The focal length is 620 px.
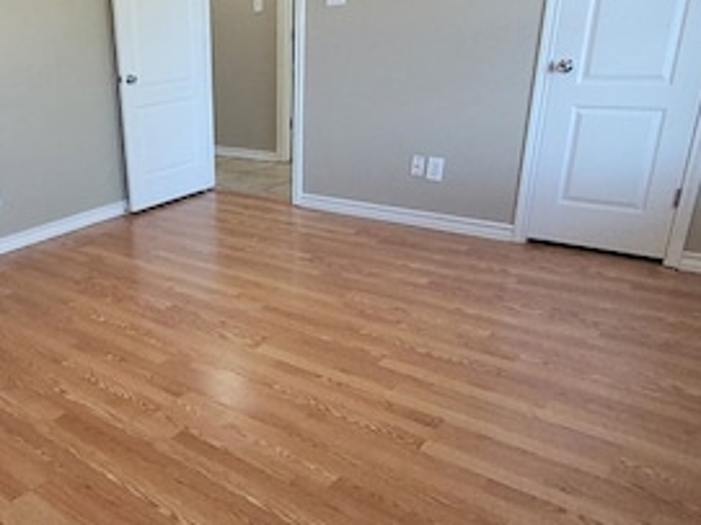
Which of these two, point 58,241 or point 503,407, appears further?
point 58,241

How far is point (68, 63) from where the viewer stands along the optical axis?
3563 millimetres

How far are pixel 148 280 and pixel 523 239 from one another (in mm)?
2096

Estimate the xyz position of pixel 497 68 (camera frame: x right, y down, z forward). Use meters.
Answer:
(0.68, -1.01, 3.73)

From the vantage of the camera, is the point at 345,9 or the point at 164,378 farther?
the point at 345,9

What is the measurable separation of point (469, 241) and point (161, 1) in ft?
8.08

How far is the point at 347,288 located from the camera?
3162mm

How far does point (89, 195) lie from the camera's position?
153 inches

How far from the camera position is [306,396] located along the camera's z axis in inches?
87.3

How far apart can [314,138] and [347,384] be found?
232cm

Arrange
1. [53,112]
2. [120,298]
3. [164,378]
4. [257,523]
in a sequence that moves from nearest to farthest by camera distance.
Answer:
[257,523]
[164,378]
[120,298]
[53,112]

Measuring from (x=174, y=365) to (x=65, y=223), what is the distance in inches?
76.8

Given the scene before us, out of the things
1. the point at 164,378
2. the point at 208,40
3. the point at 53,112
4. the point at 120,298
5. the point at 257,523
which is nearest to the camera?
the point at 257,523

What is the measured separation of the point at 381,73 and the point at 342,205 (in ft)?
2.80

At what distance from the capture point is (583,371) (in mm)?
2564

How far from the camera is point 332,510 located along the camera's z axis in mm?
1705

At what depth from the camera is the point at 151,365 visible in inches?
90.8

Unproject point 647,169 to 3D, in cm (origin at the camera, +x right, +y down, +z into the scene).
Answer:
(130, -42, 356)

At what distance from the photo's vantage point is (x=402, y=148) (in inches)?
159

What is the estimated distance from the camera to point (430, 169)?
13.2ft

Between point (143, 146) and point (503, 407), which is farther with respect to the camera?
point (143, 146)

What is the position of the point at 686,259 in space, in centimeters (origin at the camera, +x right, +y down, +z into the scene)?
(148, 1, 360)

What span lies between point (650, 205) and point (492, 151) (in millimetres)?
771
